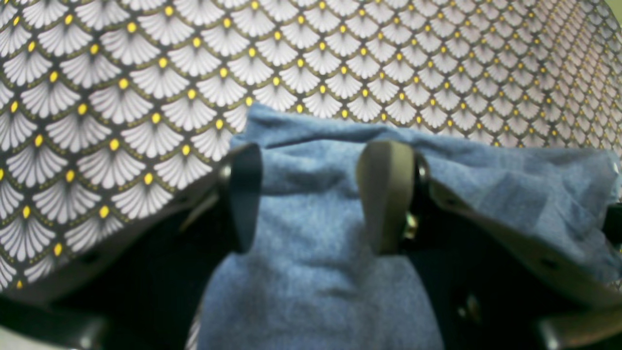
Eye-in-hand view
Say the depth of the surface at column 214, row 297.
0.152 m
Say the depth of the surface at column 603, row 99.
0.333 m
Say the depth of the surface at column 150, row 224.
0.066 m
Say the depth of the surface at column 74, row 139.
0.152 m
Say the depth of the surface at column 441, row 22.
0.268 m
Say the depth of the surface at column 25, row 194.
0.140 m
